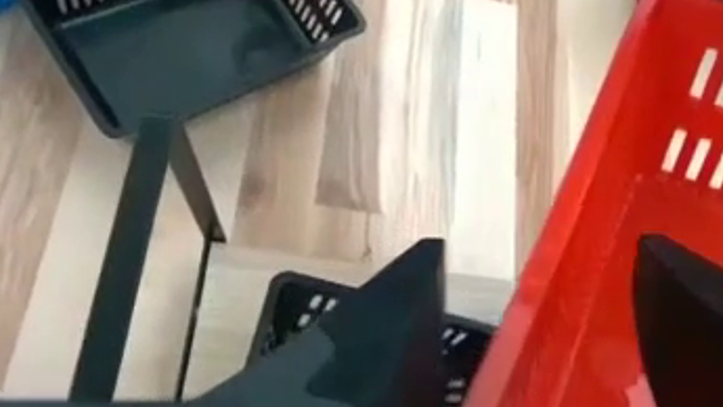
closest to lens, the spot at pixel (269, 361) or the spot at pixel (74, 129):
The spot at pixel (269, 361)
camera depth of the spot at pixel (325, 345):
3 inches
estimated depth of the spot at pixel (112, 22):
17 inches
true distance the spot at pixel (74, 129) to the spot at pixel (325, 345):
14 inches
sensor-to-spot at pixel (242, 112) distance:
17 inches
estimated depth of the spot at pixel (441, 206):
17 inches
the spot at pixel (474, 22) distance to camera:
19 inches
